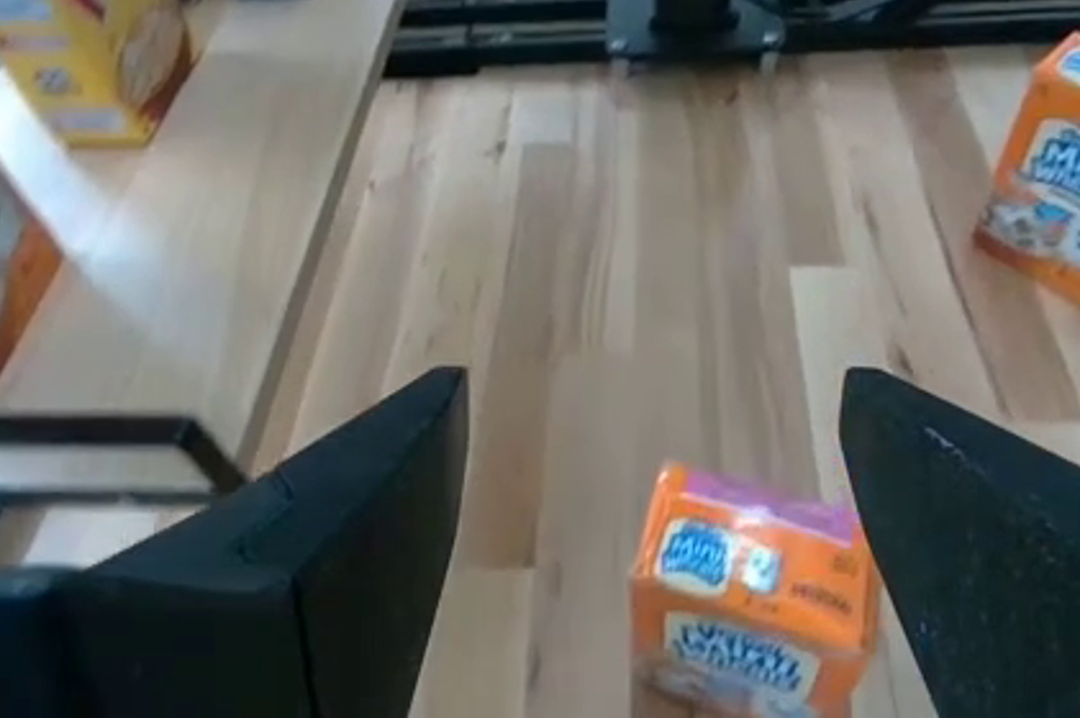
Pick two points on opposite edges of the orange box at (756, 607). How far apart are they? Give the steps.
Real span ≈ 7.1 cm
Edge pixels: (633, 578), (875, 635)
Span in pixels = √((875 − 633)² + (635 − 578)²) = 249 px
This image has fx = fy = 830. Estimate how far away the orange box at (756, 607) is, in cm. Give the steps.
Distance from the camera = focal length × real span ÷ span in pixels = 830 × 7.1 ÷ 249 = 23.7 cm
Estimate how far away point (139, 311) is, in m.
0.301
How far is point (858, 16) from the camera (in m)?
0.588
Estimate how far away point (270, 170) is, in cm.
34.7
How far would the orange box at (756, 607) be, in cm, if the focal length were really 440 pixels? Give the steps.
Distance from the camera = focal length × real span ÷ span in pixels = 440 × 7.1 ÷ 249 = 12.5 cm
